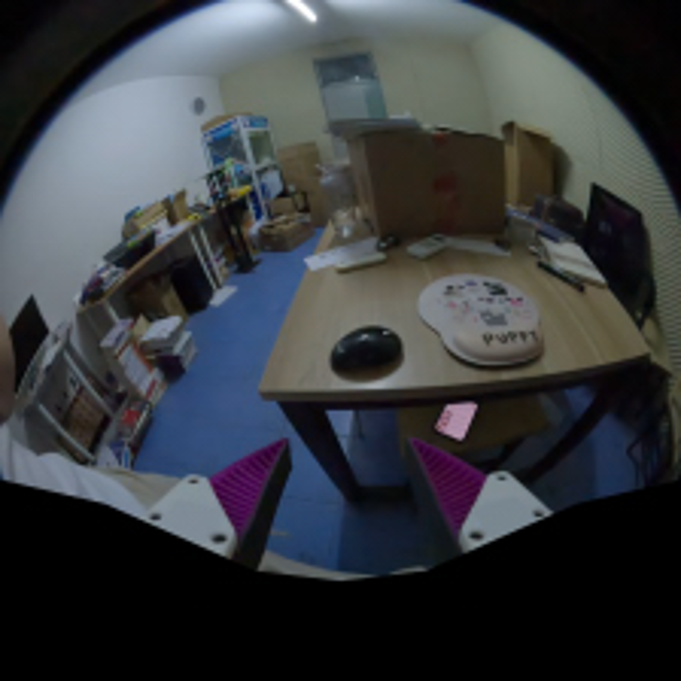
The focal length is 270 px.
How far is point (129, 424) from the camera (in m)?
1.133
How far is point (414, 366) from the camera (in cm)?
35.6
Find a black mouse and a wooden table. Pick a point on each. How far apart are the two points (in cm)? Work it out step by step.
Black mouse: pixel (369, 351), depth ≈ 35.8 cm
Wooden table: pixel (448, 375), depth ≈ 33.3 cm
Offset in the image plane ≈ 11.0 cm
Depth offset = 35.8 − 33.3 = 2.5 cm
Straight-line distance = √(offset in the image plane² + depth offset²) = √(11.0² + 2.5²) = 11.3 cm
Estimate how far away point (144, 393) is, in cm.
130.8
